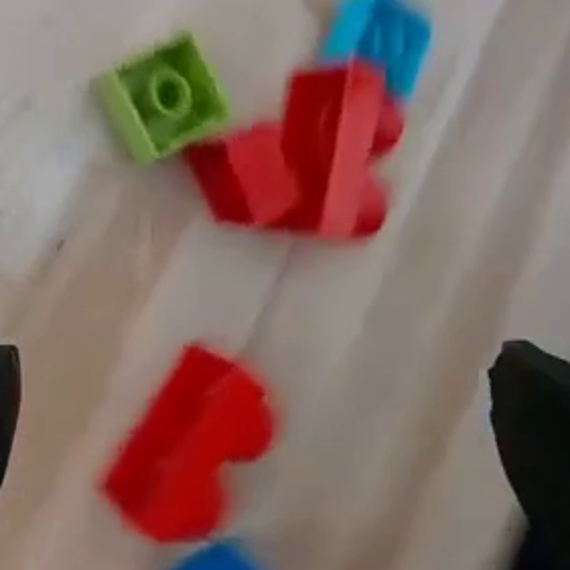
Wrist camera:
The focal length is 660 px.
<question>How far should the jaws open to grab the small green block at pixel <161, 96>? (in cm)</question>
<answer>3.7 centimeters</answer>
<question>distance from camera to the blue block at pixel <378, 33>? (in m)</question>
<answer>0.242 meters</answer>
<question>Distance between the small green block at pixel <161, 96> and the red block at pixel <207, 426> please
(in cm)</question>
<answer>11.0 centimeters</answer>
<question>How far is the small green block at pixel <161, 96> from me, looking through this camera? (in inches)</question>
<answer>8.6 inches</answer>
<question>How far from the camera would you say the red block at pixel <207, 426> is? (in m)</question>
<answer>0.214 meters</answer>
